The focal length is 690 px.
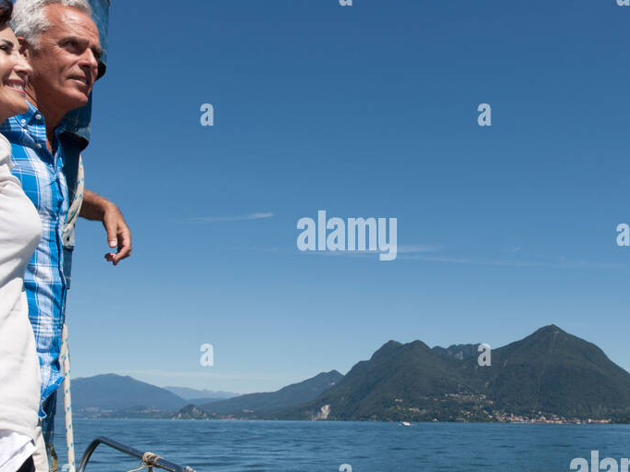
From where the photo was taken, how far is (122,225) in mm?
2769

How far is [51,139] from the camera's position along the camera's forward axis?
2230mm

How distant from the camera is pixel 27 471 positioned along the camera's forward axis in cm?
127

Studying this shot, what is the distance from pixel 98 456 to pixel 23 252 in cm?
3333

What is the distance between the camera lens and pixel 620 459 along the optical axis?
1967 inches

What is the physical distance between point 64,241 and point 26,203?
1309 millimetres

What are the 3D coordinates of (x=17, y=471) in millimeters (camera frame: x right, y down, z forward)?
(-530, 423, 1239)

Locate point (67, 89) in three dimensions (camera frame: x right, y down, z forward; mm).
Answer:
(-649, -384, 1893)

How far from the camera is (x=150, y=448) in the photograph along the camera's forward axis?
41618mm

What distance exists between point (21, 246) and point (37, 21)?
0.88 meters

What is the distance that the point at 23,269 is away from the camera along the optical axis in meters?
1.33

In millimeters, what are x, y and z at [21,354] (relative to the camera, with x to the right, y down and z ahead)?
(-531, 218, 1274)

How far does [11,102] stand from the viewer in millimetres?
1397

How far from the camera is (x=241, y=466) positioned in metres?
32.0

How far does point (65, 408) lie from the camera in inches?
101

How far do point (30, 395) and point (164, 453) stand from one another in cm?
3870

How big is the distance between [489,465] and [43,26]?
44334mm
